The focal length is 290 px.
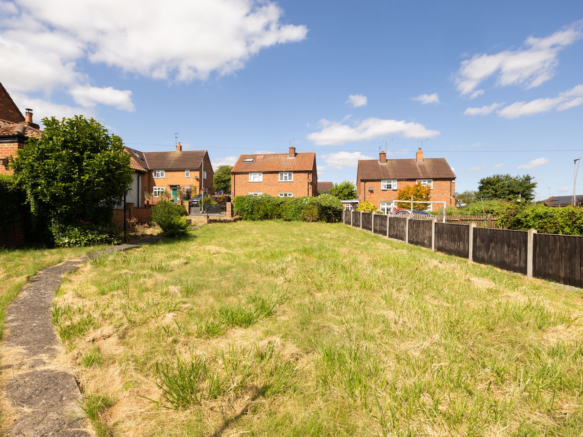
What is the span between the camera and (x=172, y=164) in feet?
147

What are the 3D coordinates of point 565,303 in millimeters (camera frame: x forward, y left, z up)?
(6072, -5417, -1692)

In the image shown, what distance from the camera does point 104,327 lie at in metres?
3.99

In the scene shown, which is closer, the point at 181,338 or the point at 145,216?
the point at 181,338

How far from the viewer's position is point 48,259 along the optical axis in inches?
313

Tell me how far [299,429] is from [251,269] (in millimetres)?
5479

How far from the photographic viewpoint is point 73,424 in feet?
7.41

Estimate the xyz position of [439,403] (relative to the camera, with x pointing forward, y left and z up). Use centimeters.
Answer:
(271, -133, -167)

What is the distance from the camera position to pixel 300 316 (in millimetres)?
4615

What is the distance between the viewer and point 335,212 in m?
28.8

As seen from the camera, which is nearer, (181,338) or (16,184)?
(181,338)

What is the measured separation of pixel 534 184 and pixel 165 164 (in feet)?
209

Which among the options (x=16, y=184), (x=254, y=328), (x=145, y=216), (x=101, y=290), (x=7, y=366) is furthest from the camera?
(x=145, y=216)

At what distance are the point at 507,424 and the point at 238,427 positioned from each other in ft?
7.15

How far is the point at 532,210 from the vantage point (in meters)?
10.4

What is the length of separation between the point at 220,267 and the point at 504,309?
6.17 meters

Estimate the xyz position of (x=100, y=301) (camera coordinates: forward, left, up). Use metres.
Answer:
(4.96, 3.32, -1.45)

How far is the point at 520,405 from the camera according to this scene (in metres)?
2.77

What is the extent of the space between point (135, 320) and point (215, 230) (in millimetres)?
14860

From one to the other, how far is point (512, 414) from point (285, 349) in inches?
86.0

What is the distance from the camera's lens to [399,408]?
261cm

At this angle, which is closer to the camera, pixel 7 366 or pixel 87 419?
pixel 87 419

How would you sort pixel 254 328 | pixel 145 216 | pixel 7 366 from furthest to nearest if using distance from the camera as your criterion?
pixel 145 216
pixel 254 328
pixel 7 366
